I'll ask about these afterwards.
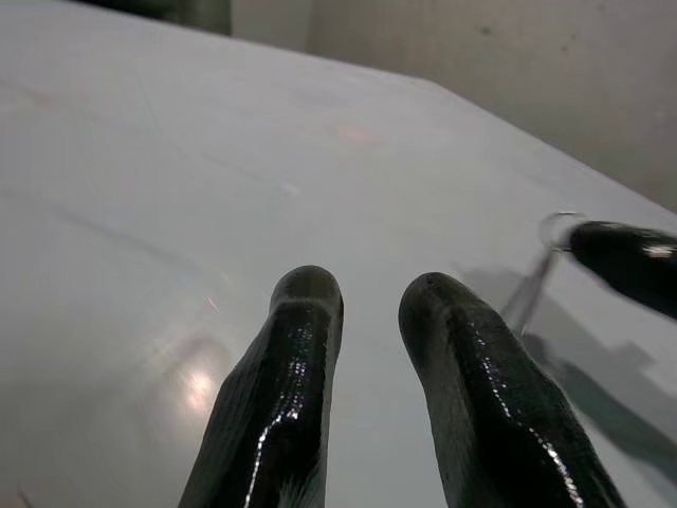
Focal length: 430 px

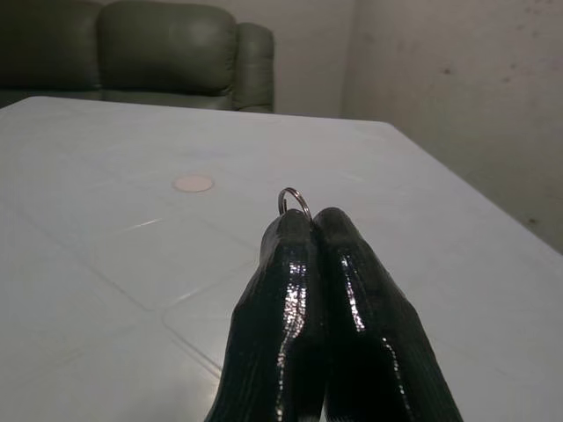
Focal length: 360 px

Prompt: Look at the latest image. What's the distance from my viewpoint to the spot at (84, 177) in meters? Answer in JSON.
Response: {"result_m": 0.405}

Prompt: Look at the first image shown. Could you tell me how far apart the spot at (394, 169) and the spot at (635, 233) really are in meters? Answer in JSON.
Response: {"result_m": 0.213}

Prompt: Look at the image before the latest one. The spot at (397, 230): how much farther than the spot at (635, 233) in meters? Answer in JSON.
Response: {"result_m": 0.091}

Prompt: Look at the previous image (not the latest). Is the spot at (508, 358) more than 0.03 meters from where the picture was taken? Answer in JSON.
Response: {"result": true}

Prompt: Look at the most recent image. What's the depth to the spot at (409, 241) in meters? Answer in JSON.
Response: {"result_m": 0.339}

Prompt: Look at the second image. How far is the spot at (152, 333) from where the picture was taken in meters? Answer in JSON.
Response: {"result_m": 0.218}

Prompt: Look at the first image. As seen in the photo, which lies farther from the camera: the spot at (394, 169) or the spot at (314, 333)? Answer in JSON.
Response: {"result": "spot at (394, 169)"}

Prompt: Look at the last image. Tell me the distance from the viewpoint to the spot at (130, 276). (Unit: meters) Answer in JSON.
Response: {"result_m": 0.263}

